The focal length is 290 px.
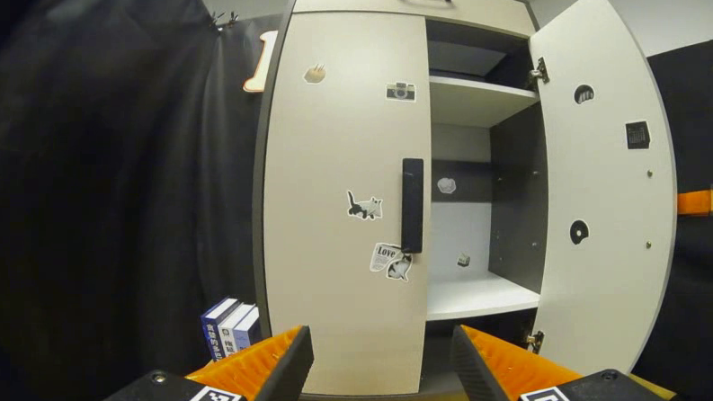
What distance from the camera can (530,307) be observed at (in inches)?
17.18

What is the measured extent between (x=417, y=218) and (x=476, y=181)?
1.409 ft

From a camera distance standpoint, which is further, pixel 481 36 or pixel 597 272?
pixel 481 36

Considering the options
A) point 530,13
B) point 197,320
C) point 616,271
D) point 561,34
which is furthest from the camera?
point 197,320

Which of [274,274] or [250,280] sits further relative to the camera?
[250,280]

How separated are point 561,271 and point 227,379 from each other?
0.493 metres

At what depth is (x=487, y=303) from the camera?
1.494ft

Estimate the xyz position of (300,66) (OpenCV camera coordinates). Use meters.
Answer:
(-0.096, -0.250, 0.420)

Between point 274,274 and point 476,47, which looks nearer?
point 274,274

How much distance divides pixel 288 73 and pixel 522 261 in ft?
2.040

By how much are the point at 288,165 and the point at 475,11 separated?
508 millimetres

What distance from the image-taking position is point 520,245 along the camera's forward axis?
554 mm

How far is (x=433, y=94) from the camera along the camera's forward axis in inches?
20.27

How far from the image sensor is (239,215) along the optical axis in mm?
875

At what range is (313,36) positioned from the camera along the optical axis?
0.424m

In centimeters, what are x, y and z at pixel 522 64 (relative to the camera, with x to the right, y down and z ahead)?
(34.8, -33.8, 47.6)

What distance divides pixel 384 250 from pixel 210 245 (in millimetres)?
695

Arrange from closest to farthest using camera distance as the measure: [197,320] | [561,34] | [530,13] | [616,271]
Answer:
[616,271] → [561,34] → [530,13] → [197,320]

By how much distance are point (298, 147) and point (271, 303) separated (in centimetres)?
27.3

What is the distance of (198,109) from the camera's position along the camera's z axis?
846 millimetres

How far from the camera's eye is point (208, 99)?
870 millimetres

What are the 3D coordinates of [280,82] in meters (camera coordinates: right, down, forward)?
(-0.125, -0.215, 0.418)

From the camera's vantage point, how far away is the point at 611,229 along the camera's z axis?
0.268 metres
